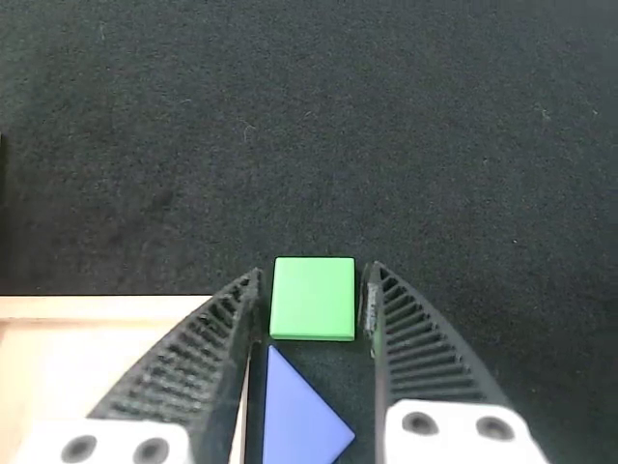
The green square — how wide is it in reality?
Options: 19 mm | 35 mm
35 mm
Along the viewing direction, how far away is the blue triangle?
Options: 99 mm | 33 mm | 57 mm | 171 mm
171 mm
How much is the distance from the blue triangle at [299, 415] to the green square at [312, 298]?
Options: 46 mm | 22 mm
46 mm
